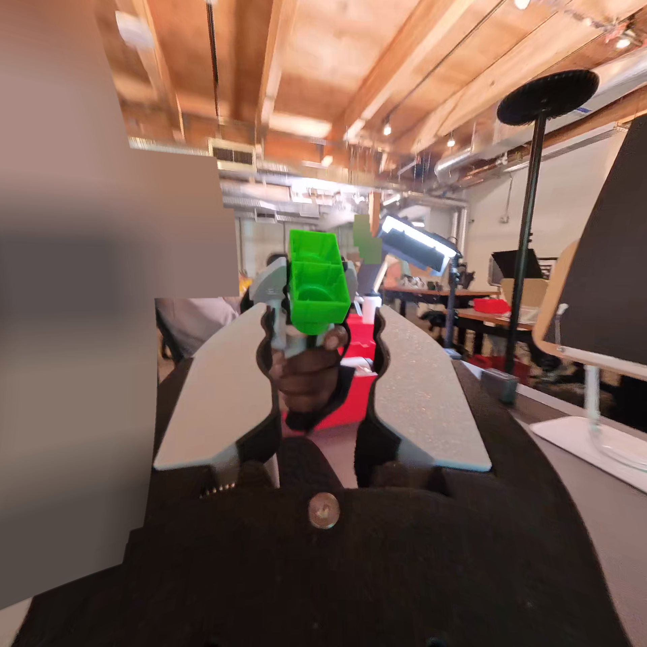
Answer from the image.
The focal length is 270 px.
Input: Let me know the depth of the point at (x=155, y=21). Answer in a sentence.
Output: The z-distance from the camera to the point at (x=155, y=21) is 277.2 cm.
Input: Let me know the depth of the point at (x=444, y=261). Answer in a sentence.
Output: The z-distance from the camera to the point at (x=444, y=261) is 96.5 cm.
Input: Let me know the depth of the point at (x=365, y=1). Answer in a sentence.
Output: The z-distance from the camera to the point at (x=365, y=1) is 248.4 cm.
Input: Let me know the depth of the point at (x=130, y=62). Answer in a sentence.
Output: The z-distance from the camera to the point at (x=130, y=62) is 331.0 cm.
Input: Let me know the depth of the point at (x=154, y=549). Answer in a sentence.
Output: The z-distance from the camera to the point at (x=154, y=549) is 4.5 cm.
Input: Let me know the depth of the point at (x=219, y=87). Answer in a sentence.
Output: The z-distance from the camera to the point at (x=219, y=87) is 372.3 cm.
